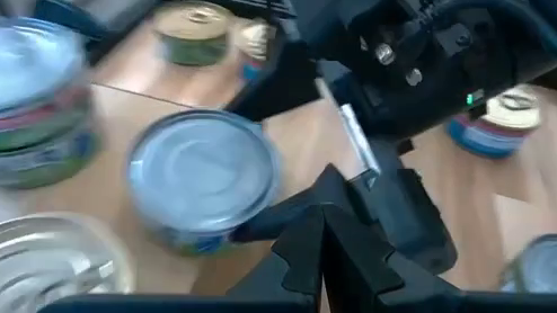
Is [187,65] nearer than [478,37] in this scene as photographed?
No

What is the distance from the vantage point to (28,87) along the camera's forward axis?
0.627 ft

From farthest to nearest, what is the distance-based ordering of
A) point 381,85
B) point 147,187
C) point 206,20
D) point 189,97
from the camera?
point 206,20
point 189,97
point 147,187
point 381,85

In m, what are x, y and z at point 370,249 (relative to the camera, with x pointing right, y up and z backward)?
(0.019, -0.019, -0.074)

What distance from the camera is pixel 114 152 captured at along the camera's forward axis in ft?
0.82

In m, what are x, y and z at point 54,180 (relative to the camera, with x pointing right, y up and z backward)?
(-0.133, -0.014, -0.220)

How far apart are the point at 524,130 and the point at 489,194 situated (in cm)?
6.8

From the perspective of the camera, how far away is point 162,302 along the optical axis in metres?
0.04

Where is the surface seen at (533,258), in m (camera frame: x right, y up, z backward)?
(0.172, -0.069, -0.237)

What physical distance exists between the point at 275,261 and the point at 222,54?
0.37 meters

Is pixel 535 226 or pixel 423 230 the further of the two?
pixel 535 226

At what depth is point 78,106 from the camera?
216mm

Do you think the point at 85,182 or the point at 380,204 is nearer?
the point at 380,204

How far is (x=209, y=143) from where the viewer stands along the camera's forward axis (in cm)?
20.3

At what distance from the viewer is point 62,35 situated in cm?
22.2

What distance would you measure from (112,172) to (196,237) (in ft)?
0.32

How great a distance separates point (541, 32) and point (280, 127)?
0.819ft

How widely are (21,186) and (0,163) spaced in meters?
0.02

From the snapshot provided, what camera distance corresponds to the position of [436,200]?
30.4 cm

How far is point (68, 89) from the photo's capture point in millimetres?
204

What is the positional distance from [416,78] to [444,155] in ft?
0.74

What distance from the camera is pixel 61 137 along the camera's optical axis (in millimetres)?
209

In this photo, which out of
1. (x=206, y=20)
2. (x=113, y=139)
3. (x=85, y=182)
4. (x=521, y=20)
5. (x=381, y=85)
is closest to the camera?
(x=521, y=20)
